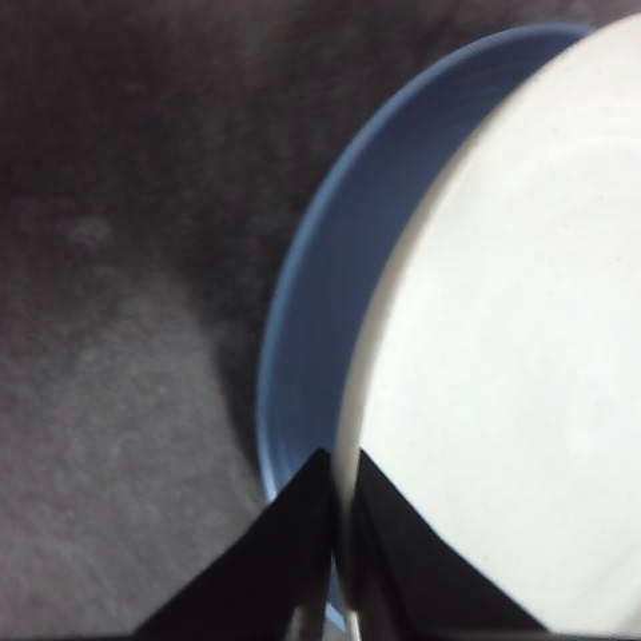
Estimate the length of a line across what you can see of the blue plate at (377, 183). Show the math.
Actual span: about 14.3 cm
Opposite edges: (258, 430), (501, 32)
Span in the image = sqrt((501 - 258)^2 + (430 - 32)^2) = 466 px
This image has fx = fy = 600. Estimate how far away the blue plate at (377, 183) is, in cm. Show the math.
Depth = focal length * actual span / span in the image = 600 * 14.3 / 466 = 18.4 cm
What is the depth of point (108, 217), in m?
0.147
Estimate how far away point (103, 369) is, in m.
0.154
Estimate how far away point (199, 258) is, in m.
0.160
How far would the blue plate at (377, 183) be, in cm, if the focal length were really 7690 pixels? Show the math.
Depth = focal length * actual span / span in the image = 7690 * 14.3 / 466 = 236.0 cm
